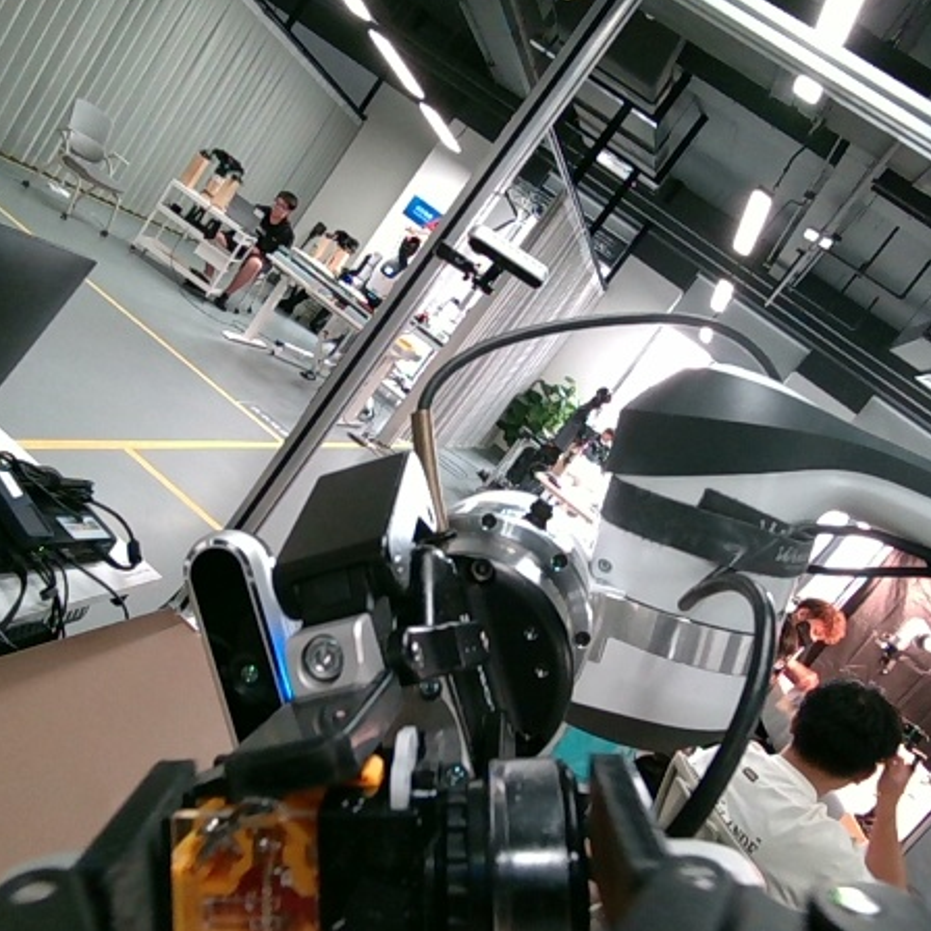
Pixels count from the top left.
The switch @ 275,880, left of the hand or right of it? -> left
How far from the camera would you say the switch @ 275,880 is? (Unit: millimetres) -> 125 mm
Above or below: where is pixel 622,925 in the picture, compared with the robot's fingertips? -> below
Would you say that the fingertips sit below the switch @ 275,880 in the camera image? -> no
